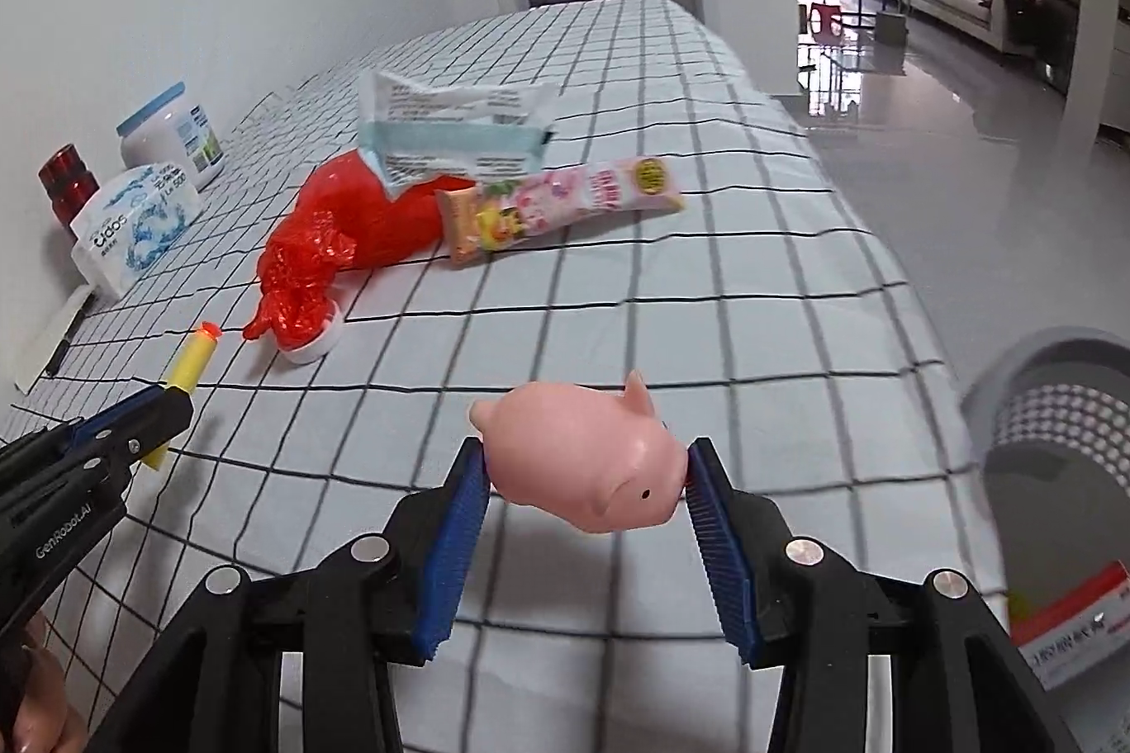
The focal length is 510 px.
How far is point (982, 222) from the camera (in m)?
1.337
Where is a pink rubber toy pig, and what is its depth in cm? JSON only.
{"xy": [584, 464], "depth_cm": 10.6}
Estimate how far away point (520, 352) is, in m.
0.217
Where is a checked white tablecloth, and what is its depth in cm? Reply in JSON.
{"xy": [667, 303], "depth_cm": 22.3}
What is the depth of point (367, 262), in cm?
27.8
